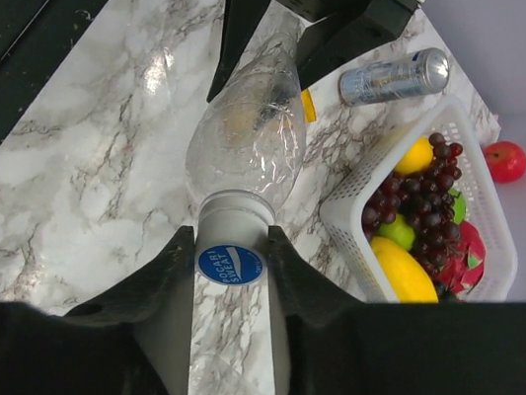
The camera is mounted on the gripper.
1. Fingertips to the bottle near (247, 147): how far, in millimeters? Format: JSON
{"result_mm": 39}
2. Project the fingertip-to-silver can vector onto the approach axis: how long is it, in millimeters? Format: JSON
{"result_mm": 292}
3. does the gripper need to shift left to line up with the silver can
Format: JSON
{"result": false}
